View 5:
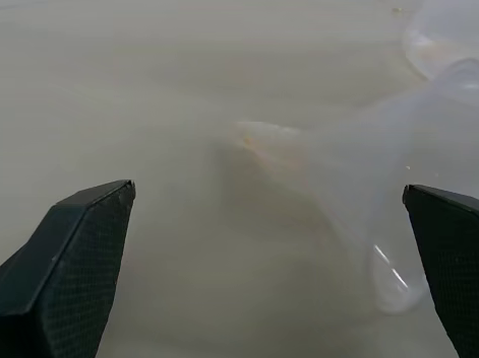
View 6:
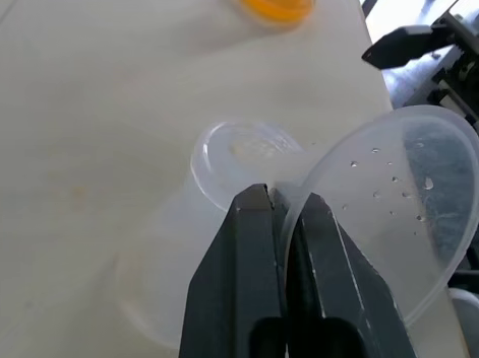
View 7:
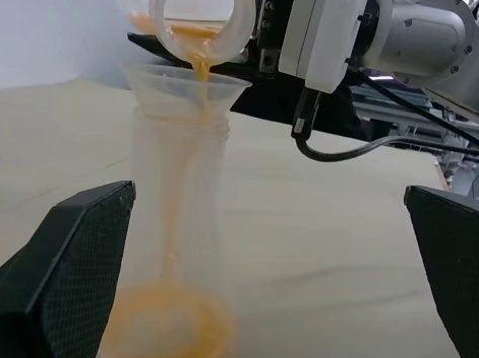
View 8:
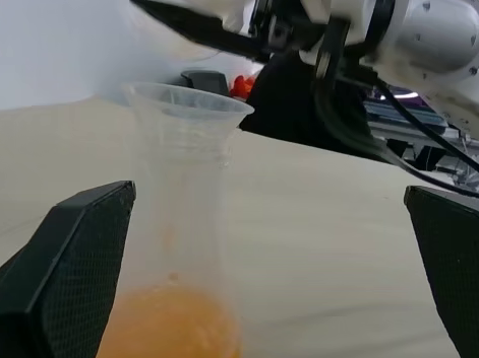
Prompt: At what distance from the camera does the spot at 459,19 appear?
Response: 0.226 m.

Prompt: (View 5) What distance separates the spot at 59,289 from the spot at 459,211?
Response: 0.072 m.

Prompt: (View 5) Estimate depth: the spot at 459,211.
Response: 0.076 m.

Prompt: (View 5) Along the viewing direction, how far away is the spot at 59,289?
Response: 0.061 m.

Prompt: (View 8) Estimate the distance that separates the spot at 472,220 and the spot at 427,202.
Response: 0.016 m.

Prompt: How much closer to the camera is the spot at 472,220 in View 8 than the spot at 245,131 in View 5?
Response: 0.069 m.

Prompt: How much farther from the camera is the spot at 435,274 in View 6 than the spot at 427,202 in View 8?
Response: 0.047 m.

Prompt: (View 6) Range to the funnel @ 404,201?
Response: 0.128 m.

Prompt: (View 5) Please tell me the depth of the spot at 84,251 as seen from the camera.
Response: 0.070 m.

